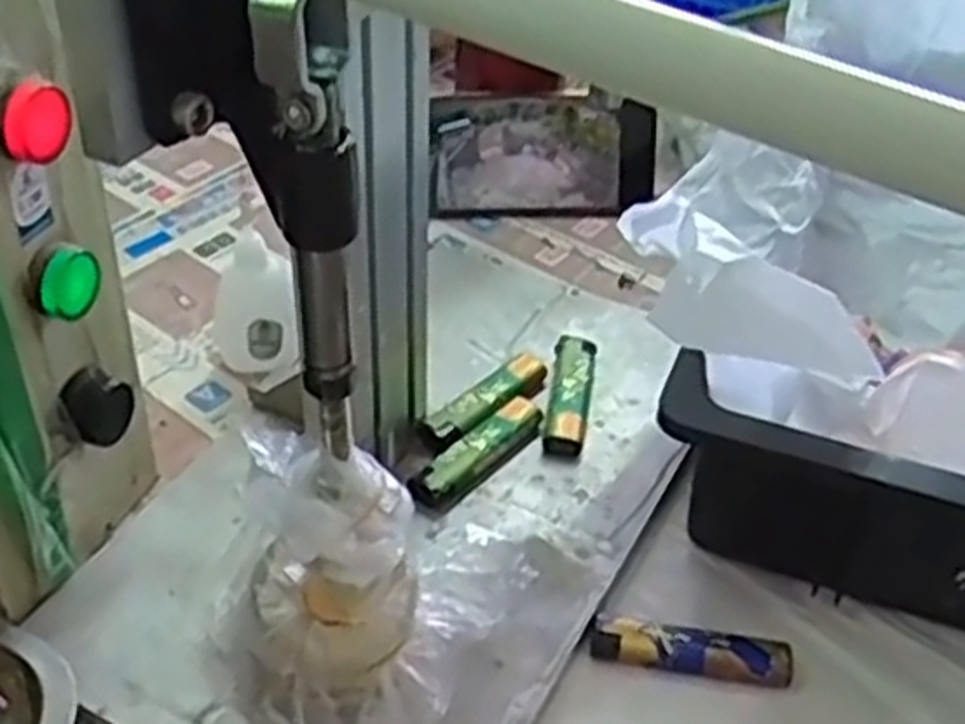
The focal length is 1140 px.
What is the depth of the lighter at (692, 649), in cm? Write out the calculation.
Opposite edges: (590, 635), (793, 667)
Actual span ≈ 8.4 cm
Span in pixels = sqrt((793 - 590)^2 + (667 - 635)^2) = 206 px
Distance from the camera = focal length * actual span / span in pixels = 1140 * 8.4 / 206 = 46.5 cm
